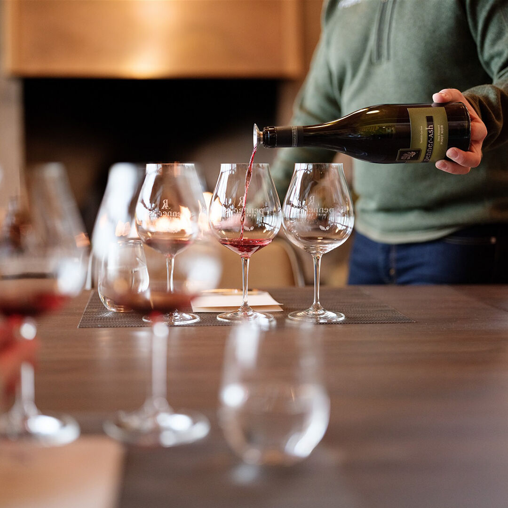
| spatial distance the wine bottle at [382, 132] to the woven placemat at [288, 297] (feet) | 0.9 |
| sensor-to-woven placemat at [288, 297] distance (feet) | 4.9 |
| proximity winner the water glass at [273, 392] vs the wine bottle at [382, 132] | water glass |
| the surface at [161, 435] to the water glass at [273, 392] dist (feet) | 0.4 |
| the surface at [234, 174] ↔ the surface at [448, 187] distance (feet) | 2.1 |
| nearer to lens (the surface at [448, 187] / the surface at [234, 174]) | surface at [234, 174] |
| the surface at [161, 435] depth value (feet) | 2.9 |
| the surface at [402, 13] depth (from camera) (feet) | 6.0 |
